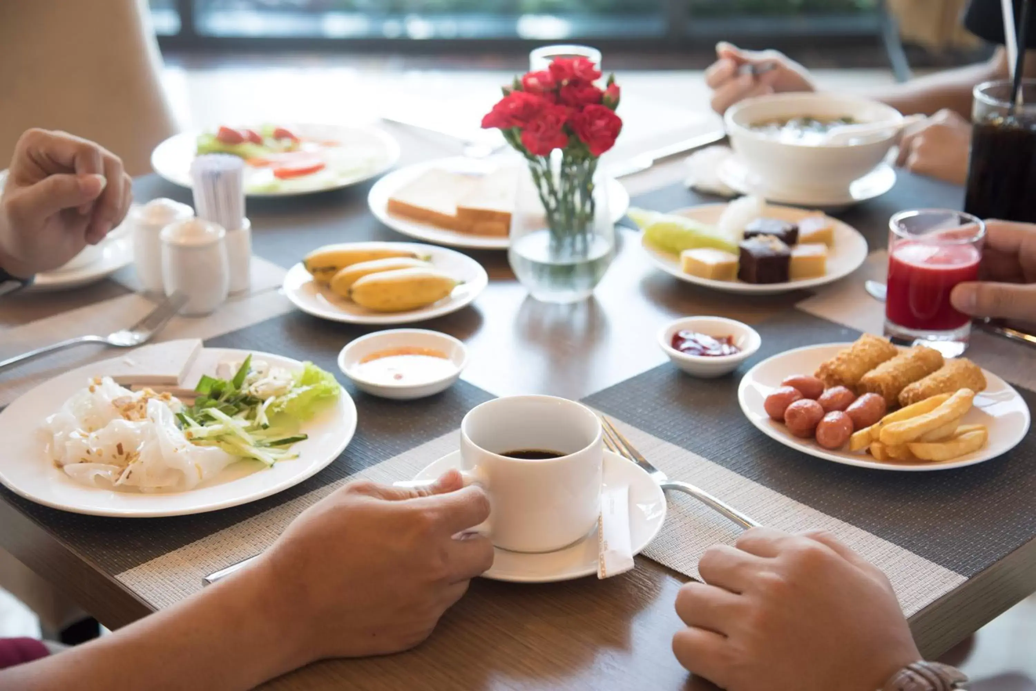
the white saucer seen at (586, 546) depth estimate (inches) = 40.3
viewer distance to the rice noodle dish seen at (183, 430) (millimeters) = 1119
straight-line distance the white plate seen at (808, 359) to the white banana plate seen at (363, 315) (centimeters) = 35.5
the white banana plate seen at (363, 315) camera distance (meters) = 1.338
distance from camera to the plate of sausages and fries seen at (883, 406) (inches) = 45.6
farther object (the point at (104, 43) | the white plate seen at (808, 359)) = point at (104, 43)
